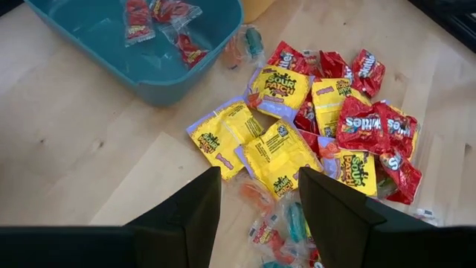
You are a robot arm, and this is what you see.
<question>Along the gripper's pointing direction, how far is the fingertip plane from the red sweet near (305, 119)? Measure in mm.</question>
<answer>Approx. 194 millimetres.</answer>
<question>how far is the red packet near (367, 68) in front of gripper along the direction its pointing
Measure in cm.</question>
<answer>Approx. 29.1 centimetres.</answer>
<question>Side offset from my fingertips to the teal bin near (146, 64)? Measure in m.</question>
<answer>0.121 metres to the left.</answer>
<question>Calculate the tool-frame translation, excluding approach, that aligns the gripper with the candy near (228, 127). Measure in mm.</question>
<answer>24 millimetres to the left; 30 millimetres down.</answer>
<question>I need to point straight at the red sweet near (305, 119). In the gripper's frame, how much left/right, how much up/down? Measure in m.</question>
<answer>0.070 metres to the right; 0.027 metres down.</answer>
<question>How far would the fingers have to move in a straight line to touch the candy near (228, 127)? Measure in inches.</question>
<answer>Approx. 6.8 inches.</answer>
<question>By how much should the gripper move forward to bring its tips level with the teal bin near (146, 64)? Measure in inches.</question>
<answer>Approx. 7.7 inches.</answer>
